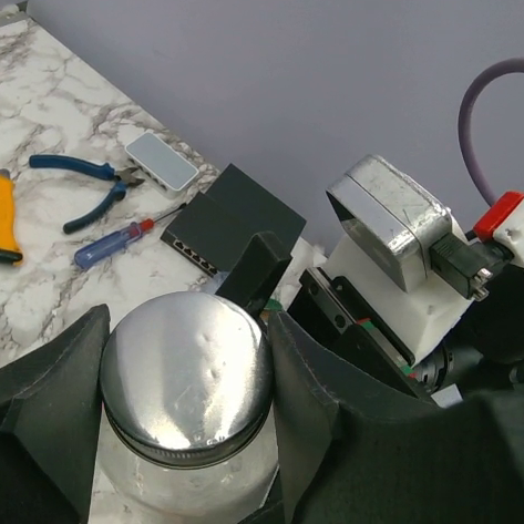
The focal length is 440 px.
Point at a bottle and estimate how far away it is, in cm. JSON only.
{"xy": [187, 451], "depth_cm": 11.0}
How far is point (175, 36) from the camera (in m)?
0.671
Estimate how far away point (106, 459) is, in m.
0.130
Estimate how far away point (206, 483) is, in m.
0.122
